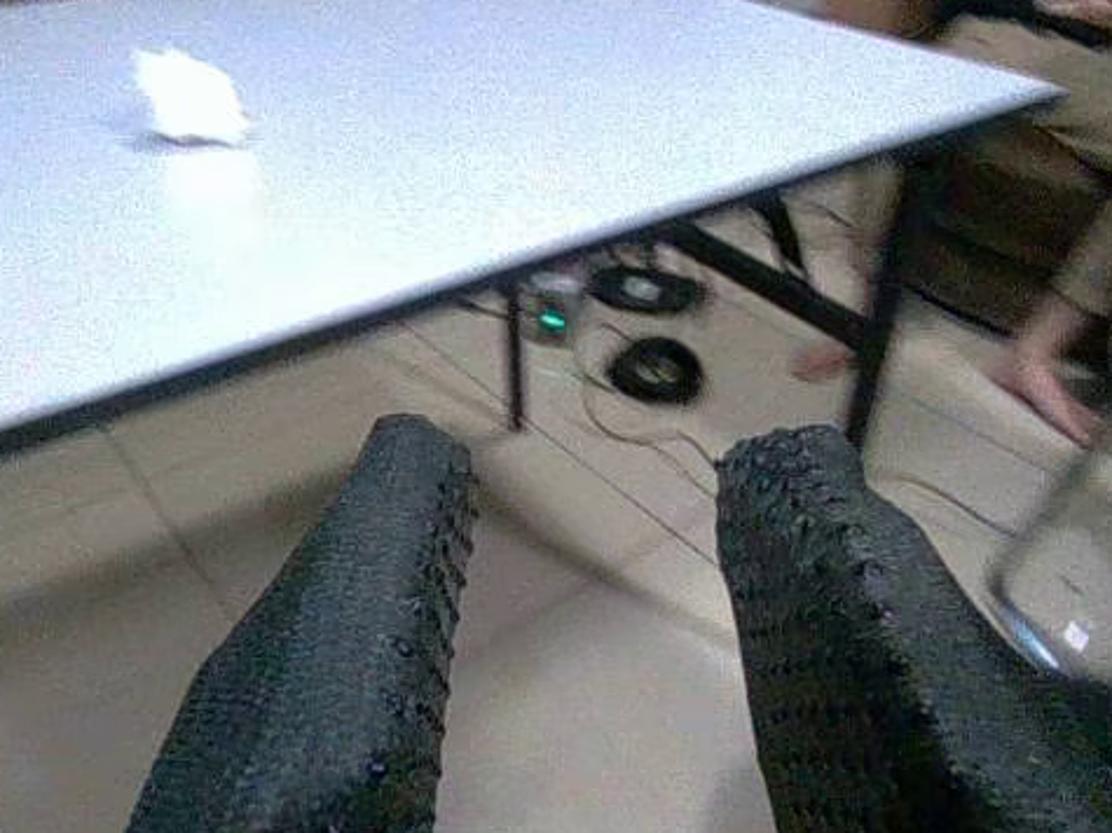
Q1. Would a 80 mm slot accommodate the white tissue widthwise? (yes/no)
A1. Yes

